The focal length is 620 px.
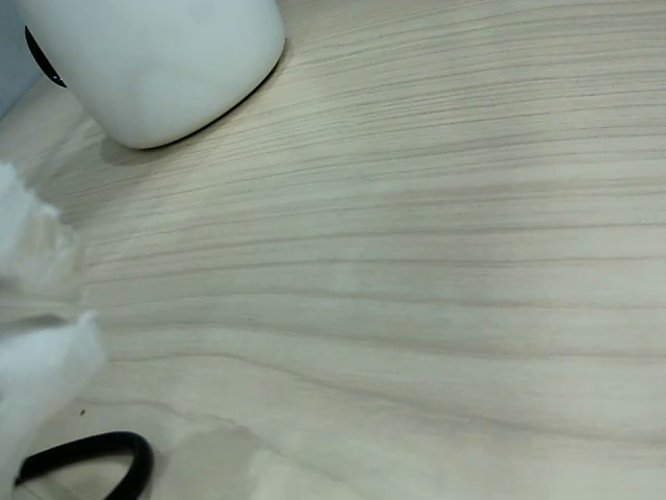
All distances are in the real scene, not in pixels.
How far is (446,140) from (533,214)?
0.035 meters

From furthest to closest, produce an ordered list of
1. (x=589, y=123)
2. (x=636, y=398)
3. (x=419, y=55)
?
(x=419, y=55) → (x=589, y=123) → (x=636, y=398)

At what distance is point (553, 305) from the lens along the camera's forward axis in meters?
0.097

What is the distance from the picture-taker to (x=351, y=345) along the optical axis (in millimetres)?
109

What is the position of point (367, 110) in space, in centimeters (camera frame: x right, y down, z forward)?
(0.2, -4.1, 16.2)

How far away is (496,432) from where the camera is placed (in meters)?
0.086

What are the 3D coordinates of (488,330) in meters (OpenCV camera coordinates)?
(0.021, 0.011, 0.099)

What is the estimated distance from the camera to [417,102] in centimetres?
15.5

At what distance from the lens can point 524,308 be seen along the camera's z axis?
99 mm

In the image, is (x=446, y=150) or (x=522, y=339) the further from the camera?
(x=446, y=150)

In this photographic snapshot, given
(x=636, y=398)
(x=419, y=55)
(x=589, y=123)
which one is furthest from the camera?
(x=419, y=55)

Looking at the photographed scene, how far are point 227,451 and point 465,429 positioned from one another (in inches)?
1.69

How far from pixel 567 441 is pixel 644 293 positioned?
0.092 ft

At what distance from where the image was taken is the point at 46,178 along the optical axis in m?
0.249

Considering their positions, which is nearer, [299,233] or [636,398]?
[636,398]

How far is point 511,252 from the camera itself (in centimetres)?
10.8

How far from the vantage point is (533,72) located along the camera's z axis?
0.145 metres

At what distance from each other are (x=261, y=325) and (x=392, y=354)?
0.102 feet

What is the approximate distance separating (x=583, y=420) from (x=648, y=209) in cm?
4.3

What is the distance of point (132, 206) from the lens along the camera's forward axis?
0.184 metres

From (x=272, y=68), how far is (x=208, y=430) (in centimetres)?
14.0

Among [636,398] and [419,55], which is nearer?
[636,398]

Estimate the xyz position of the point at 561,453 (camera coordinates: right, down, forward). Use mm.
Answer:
(28, 26, 79)
